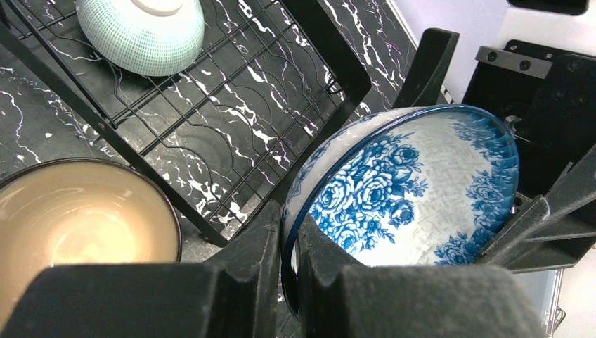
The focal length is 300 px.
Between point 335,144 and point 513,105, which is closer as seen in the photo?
point 335,144

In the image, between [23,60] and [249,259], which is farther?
[23,60]

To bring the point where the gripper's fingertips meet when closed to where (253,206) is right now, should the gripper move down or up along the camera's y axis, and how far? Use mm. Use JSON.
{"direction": "down", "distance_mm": 23}

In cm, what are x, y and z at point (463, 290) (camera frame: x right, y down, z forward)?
(1.8, 1.3, 3.2)

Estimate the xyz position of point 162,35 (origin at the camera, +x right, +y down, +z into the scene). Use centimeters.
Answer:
(-11.3, -11.8, 26.2)

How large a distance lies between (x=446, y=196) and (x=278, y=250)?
0.11m

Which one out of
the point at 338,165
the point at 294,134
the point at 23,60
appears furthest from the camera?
the point at 294,134

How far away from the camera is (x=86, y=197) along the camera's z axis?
218 mm

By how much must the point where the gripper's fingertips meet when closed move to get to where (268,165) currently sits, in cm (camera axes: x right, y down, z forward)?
(-2.7, -2.5, 23.0)

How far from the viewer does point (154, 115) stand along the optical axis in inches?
12.34

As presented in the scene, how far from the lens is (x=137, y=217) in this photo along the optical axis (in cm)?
22.8

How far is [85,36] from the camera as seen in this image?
0.29 meters

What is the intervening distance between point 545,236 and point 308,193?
0.437ft

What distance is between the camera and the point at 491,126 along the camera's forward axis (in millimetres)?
128

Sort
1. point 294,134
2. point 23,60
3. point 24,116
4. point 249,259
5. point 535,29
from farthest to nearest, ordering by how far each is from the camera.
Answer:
1. point 294,134
2. point 24,116
3. point 23,60
4. point 535,29
5. point 249,259

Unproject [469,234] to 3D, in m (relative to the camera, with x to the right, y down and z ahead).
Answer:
(0.095, 0.033, 0.161)

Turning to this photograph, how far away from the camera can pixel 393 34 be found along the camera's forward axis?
0.56 metres

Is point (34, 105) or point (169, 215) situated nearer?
point (169, 215)

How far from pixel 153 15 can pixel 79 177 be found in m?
0.14

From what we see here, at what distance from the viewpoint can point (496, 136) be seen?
0.13 meters

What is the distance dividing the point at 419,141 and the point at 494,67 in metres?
0.10

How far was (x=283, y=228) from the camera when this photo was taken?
0.360 feet

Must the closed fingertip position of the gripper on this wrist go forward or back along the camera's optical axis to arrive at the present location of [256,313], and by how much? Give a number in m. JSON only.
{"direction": "back", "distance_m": 0.097}

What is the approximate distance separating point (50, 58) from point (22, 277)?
0.19 m

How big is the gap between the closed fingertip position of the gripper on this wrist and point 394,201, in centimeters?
6.2

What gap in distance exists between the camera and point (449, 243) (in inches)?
6.50

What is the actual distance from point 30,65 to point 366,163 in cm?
26.6
